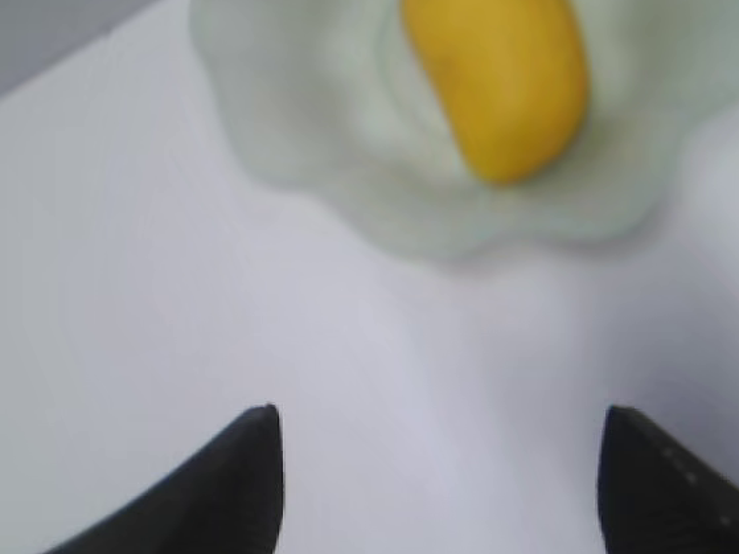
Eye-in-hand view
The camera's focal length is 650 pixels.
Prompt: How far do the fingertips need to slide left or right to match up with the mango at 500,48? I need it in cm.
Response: It's 2 cm right.

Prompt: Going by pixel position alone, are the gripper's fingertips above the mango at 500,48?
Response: No.

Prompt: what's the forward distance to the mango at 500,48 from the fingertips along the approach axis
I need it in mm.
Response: Looks like 142 mm.

